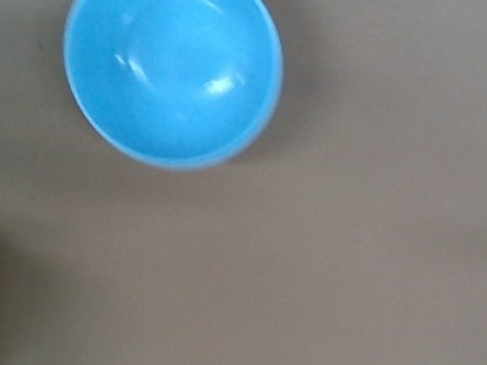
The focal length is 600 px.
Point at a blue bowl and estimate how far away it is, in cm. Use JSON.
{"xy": [170, 39], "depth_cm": 41.5}
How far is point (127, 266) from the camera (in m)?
0.480
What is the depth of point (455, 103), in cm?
43.4
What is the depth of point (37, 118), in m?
0.440
